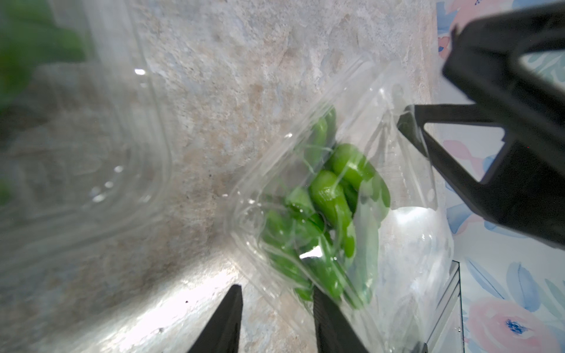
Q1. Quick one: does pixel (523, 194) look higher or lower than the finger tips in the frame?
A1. higher

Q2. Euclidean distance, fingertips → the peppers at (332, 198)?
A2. approximately 0.064 m

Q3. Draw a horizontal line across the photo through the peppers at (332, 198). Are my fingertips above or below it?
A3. below

